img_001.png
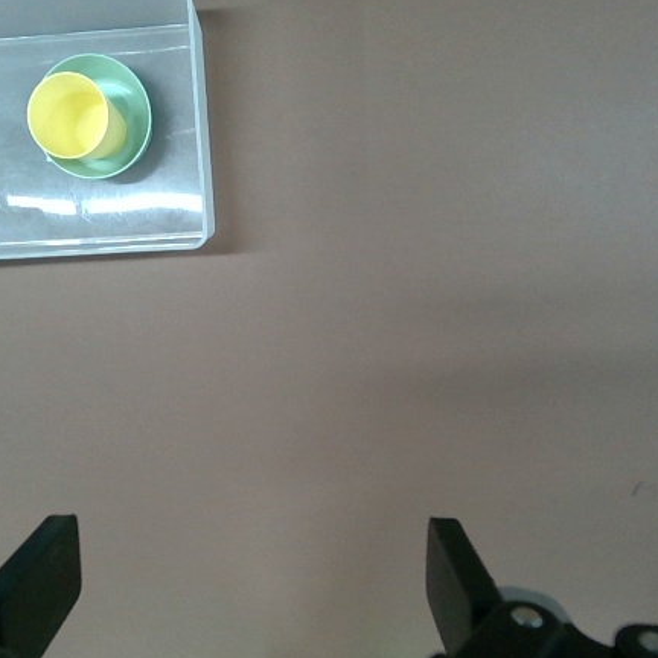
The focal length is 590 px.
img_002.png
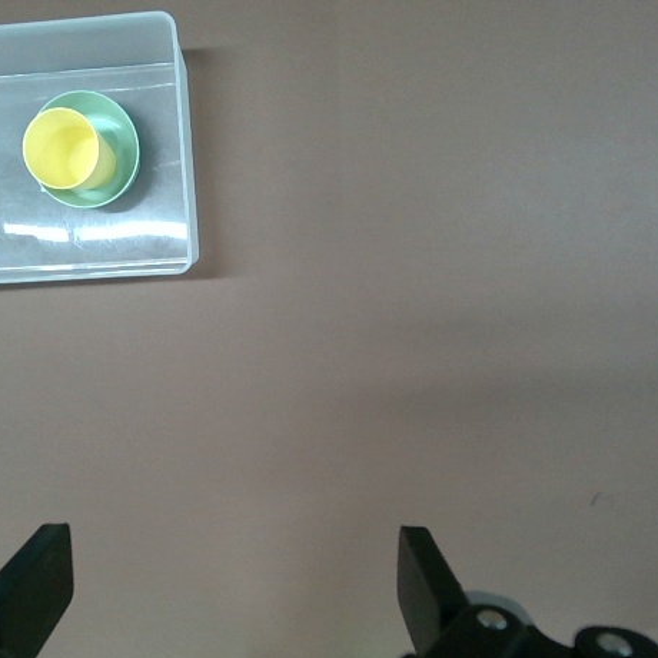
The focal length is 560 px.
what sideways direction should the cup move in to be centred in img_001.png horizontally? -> right
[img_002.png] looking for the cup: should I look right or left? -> left
